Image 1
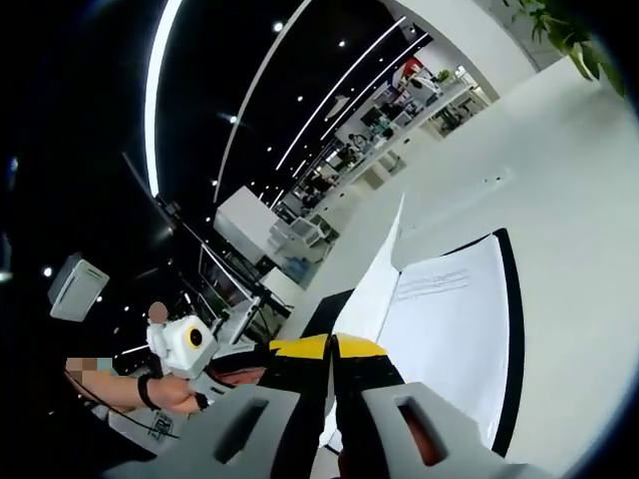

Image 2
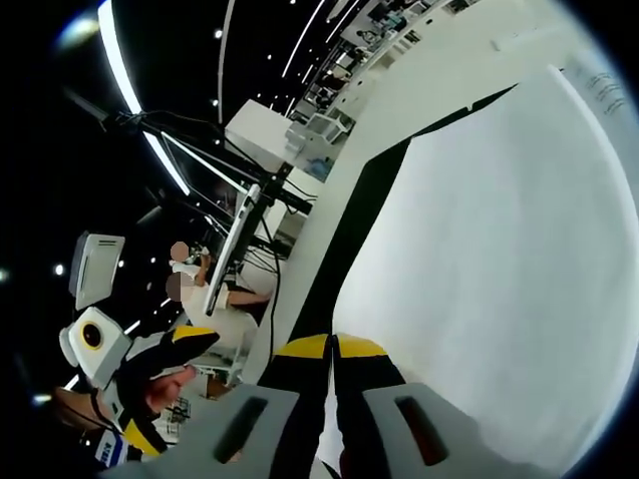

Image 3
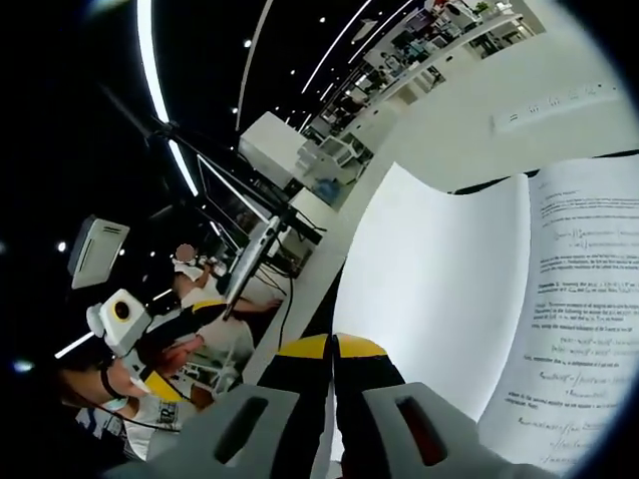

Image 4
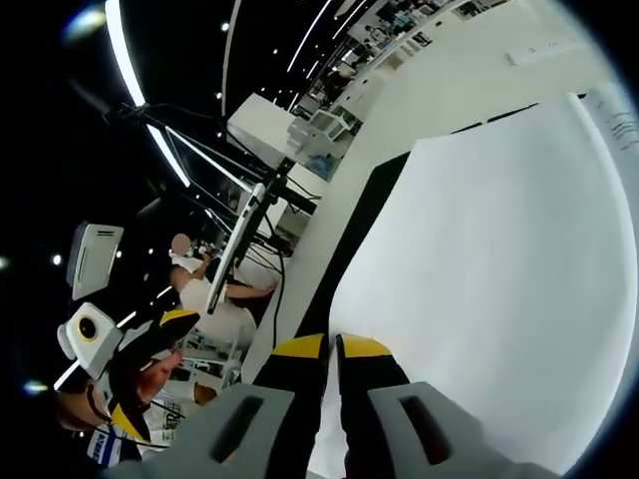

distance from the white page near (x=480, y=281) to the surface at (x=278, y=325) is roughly 29.1 centimetres
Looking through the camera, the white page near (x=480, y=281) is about 8.8 centimetres away.
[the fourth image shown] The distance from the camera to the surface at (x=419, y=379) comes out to 8.7 centimetres.
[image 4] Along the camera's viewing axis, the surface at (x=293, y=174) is 176.8 centimetres out.
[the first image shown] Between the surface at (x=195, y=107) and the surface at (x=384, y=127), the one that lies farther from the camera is the surface at (x=384, y=127).
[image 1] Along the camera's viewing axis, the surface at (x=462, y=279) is 22.2 centimetres out.
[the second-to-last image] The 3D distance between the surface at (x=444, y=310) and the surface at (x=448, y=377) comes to 5.6 centimetres.
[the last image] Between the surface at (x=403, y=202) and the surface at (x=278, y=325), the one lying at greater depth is the surface at (x=278, y=325).
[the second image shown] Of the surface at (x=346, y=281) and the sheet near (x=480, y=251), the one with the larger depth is the surface at (x=346, y=281).
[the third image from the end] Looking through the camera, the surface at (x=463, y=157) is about 13.7 centimetres away.
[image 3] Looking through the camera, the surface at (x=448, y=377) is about 10.0 centimetres away.
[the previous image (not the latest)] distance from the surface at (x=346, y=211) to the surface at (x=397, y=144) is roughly 25.9 centimetres
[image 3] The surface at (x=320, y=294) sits 36.3 centimetres from the camera.
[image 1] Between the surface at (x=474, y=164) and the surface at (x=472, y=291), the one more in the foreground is the surface at (x=472, y=291).
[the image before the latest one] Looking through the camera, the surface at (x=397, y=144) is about 54.3 centimetres away.
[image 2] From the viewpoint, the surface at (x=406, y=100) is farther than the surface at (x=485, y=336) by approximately 24.5 centimetres.
